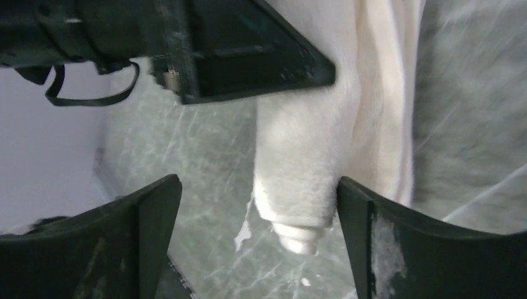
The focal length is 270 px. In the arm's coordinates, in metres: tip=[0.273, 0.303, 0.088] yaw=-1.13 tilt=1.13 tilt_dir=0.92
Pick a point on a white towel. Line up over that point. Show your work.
White towel: pixel (334, 131)
Where the gripper would land: (264, 181)
Offset right in the picture: about 0.034 m
Offset up in the picture: about 0.027 m
Picture right, in the arm's axes = (cos(yaw), sin(yaw)) = (cos(-1.13), sin(-1.13)) = (0.427, -0.904)
Picture up, in the arm's axes = (-sin(yaw), cos(yaw)) = (0.904, 0.427)
Move = offset right * picture right + offset up * picture up = 0.034 * (0.427, -0.904) + 0.027 * (0.904, 0.427) = (0.039, -0.019) m
New position = tip + move = (0.273, 0.303) + (0.039, -0.019) = (0.312, 0.284) m
Distance to move = sqrt(0.039^2 + (-0.019)^2) = 0.043 m
Lined up already (within 0.02 m)? 0.043 >= 0.02, so no
